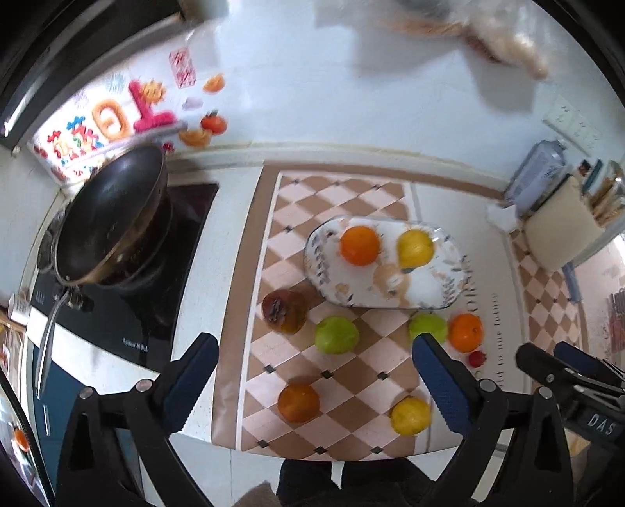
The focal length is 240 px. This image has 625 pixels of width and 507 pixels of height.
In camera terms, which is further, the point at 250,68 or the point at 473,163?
the point at 473,163

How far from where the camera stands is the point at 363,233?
35.5 centimetres

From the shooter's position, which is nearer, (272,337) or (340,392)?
(340,392)

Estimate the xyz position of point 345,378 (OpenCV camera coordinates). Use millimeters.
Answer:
(46, 166, 320)

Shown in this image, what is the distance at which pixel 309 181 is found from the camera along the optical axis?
1.574 ft

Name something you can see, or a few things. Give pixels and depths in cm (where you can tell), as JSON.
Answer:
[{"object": "yellow fruit", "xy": [410, 414], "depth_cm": 25.0}, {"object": "induction hob", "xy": [129, 328], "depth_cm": 34.1}, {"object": "dark brown fruit", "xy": [284, 316], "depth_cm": 30.4}, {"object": "cream utensil holder", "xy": [563, 230]}, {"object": "oval patterned plate", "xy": [441, 289], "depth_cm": 36.4}, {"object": "black pan", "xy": [113, 218], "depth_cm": 38.0}]

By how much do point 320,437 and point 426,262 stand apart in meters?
0.313

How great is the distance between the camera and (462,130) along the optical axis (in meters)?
0.371

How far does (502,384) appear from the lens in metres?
0.292

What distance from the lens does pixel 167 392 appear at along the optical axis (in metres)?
0.063

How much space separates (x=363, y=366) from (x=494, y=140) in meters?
0.540

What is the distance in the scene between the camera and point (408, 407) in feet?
0.858

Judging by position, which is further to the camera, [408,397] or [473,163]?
[473,163]

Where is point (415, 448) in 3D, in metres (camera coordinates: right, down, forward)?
(0.157, 0.283, 0.263)

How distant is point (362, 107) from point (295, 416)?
517 mm

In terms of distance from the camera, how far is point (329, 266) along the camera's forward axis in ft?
1.271

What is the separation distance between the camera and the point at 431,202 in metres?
0.459

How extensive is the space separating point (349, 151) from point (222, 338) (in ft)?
1.433
